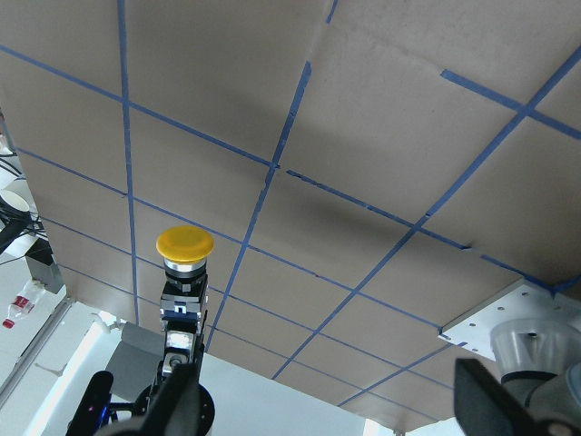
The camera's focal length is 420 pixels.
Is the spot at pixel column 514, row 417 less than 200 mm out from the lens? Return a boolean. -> True
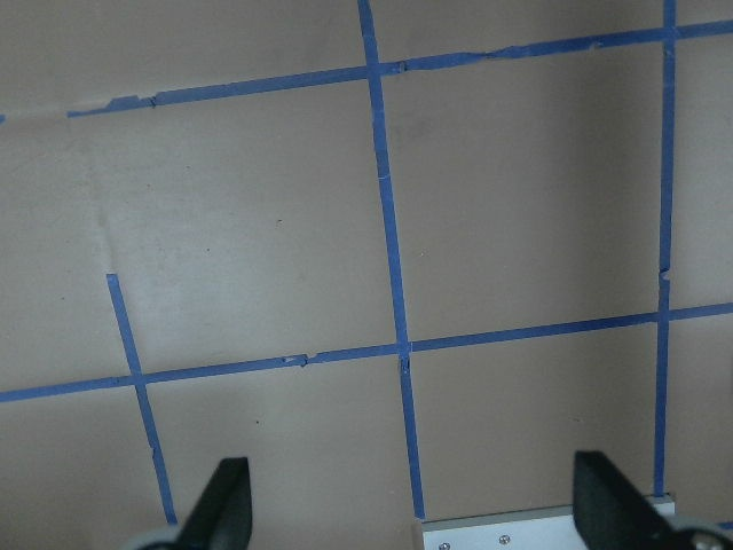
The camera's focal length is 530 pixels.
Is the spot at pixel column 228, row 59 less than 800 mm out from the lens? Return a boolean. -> True
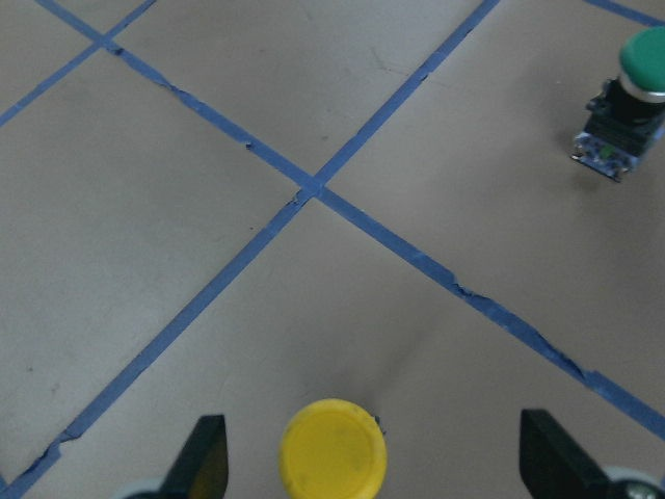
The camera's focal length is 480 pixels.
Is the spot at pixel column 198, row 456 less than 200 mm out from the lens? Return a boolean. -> True
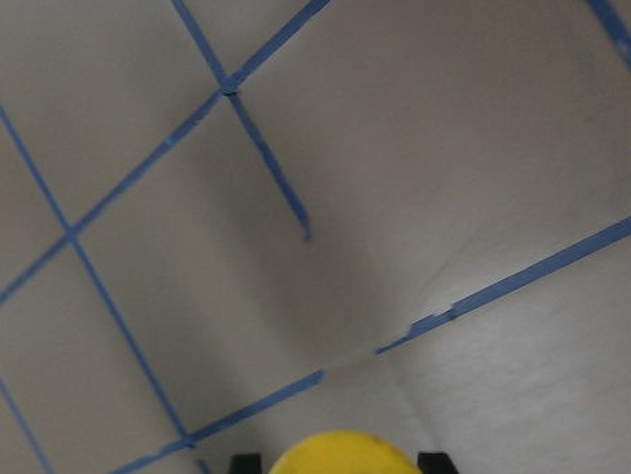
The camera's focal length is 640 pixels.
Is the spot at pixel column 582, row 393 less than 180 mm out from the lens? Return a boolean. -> False
